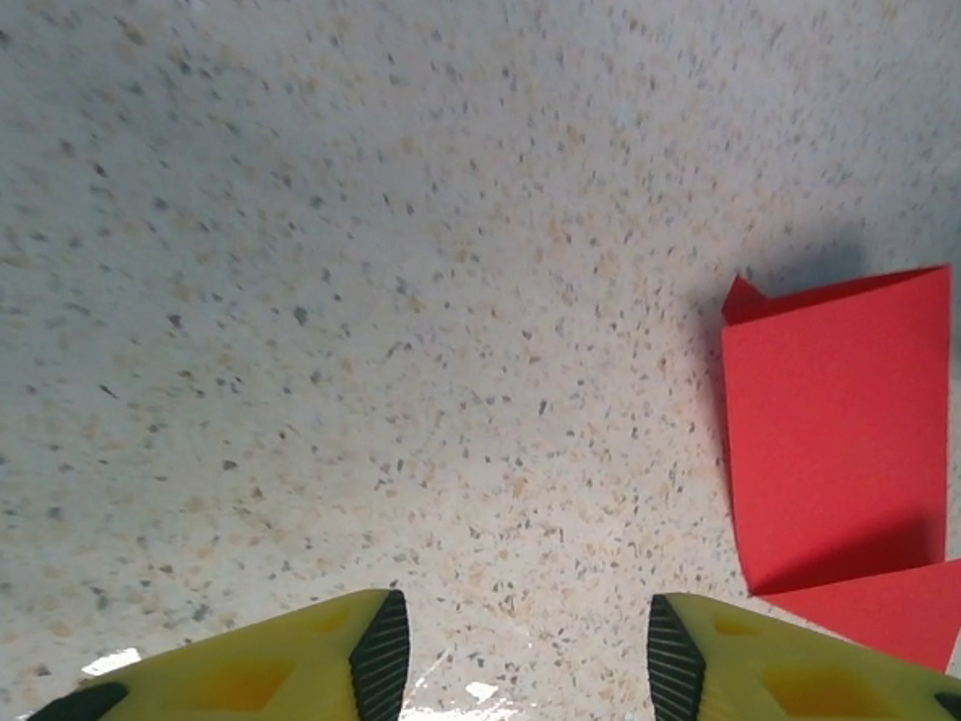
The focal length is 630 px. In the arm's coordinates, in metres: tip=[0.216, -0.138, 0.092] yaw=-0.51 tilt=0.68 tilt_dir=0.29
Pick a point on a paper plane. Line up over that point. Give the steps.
Paper plane: at (836, 429)
Going straight down, the gripper lands at: (373, 517)
Offset right in the picture ≈ 0.162 m
Offset up in the picture ≈ 0.020 m
Picture right, in the arm's axes = (cos(yaw), sin(yaw)) = (cos(-0.51), sin(-0.51)) = (0.873, -0.488)
Picture up, in the arm's axes = (-sin(yaw), cos(yaw)) = (0.488, 0.873)
Move = offset right × picture right + offset up × picture up = 0.162 × (0.873, -0.488) + 0.020 × (0.488, 0.873) = (0.151, -0.062) m
Goal = tip + move = (0.216, -0.138) + (0.151, -0.062) = (0.367, -0.200) m
Length of the move = √(0.151² + (-0.062)²) = 0.163 m
Lined up already (within 0.02 m)? 0.163 ≥ 0.02, so no
